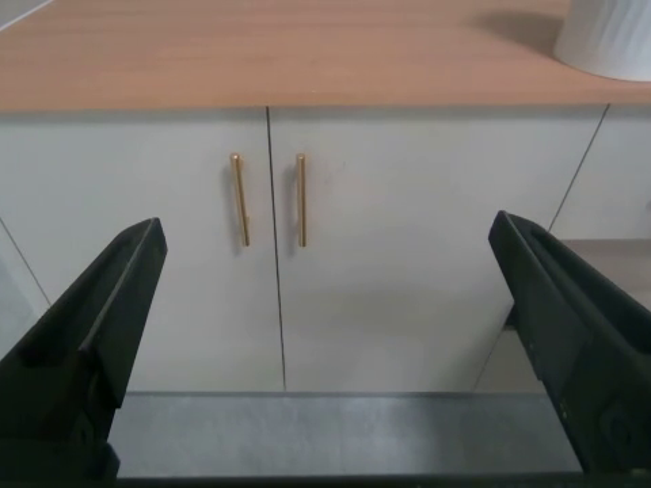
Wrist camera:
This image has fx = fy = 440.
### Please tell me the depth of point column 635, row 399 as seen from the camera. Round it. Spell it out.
Seven centimetres.

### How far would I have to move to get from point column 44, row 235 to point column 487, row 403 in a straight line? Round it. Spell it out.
Ninety-nine centimetres.

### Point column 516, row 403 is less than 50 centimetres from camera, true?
Nope.

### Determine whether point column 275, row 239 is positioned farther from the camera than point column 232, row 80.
Yep.

